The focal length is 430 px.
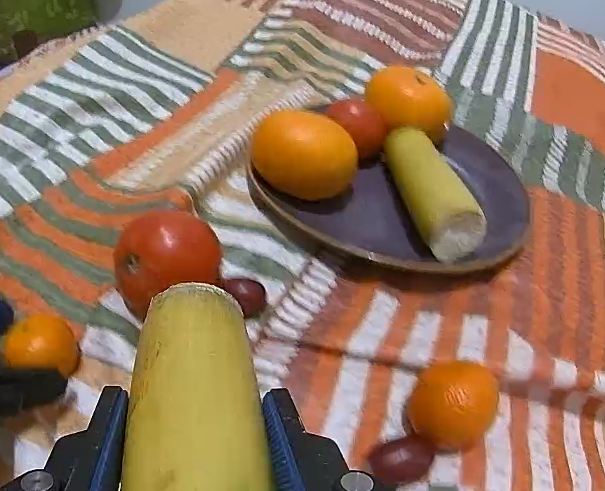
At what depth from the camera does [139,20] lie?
1.272ft

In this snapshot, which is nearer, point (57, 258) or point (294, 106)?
point (57, 258)

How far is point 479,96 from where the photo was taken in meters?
0.394

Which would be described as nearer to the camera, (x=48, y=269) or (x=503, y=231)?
(x=48, y=269)

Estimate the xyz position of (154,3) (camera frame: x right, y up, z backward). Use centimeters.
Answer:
(-47.2, 89.2, -133.2)

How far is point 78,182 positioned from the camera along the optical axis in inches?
10.49

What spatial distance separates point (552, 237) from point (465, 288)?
3.82 inches

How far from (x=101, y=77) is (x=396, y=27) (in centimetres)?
32.2

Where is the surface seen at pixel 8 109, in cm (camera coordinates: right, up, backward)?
(-23.5, 12.4, -29.1)

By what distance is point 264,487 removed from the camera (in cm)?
8.0

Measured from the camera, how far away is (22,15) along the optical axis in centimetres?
103.7

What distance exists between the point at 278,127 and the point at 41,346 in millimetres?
169

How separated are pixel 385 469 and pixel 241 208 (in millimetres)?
168

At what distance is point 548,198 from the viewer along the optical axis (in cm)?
29.8

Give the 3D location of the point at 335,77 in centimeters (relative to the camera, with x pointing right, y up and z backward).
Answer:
(3.8, 16.2, -40.1)

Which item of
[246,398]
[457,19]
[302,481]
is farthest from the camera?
[457,19]

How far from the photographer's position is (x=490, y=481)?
0.142 meters

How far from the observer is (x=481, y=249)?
22.6 cm

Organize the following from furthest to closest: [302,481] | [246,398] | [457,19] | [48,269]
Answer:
[457,19] > [48,269] > [246,398] > [302,481]

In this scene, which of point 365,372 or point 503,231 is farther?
point 503,231

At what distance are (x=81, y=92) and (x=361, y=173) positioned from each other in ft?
0.777

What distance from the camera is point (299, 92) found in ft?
1.169

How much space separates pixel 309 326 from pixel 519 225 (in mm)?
150
